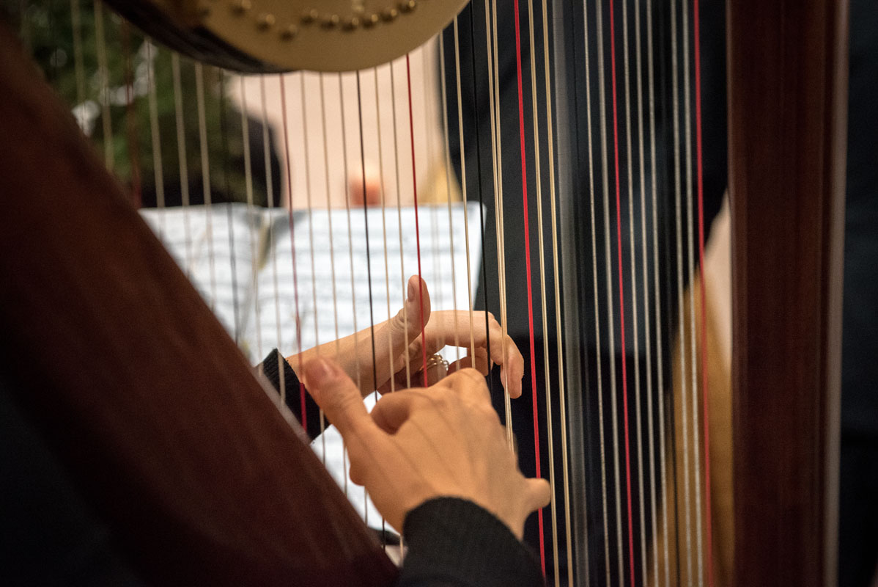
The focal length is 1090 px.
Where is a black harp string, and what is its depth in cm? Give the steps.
Position in the image: (367, 263)
Endpoints: (356, 74), (385, 545)
Size in pixels = sqrt((385 - 356)^2 + (545 - 74)^2) = 472 px
Physical size ≈ 28.0 cm
Distance = focal length * physical size / size in pixels = 1090 * 28.0 / 472 = 64.7 cm
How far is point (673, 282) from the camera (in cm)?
91.4
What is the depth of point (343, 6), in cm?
55.3
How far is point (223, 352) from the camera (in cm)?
55.7
